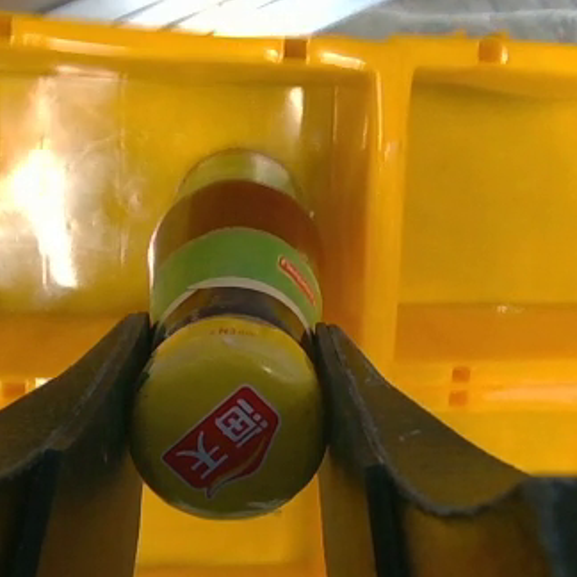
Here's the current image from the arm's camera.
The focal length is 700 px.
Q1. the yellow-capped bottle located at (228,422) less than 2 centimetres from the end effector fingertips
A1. nope

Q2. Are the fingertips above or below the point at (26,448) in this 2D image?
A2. above

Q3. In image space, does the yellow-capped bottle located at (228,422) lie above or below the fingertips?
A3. below

